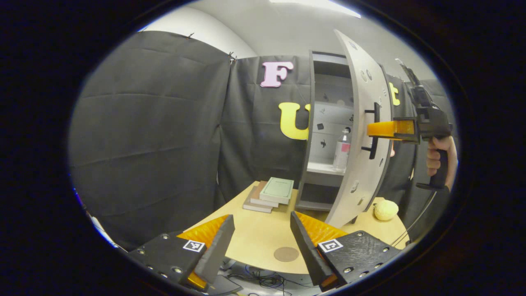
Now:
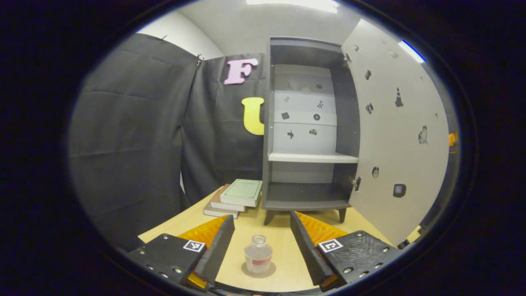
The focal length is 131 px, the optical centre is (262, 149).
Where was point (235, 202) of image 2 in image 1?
[271, 199]
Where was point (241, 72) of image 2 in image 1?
[277, 75]
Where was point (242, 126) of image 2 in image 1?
[279, 129]
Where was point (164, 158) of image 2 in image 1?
[204, 155]
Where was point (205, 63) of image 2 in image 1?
[238, 62]
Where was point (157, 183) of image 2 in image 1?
[195, 177]
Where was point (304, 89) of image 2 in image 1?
[339, 102]
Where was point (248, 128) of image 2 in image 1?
[284, 132]
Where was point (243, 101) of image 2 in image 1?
[280, 105]
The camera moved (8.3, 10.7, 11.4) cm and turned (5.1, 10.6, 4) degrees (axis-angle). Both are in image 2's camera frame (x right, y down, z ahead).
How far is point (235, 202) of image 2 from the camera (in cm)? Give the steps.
In image 1: (271, 199)
Lens distortion: too large to triangulate
Depth ≈ 57.4 cm
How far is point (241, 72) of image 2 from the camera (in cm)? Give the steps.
In image 1: (277, 75)
Lens distortion: too large to triangulate
Depth ≈ 99.6 cm
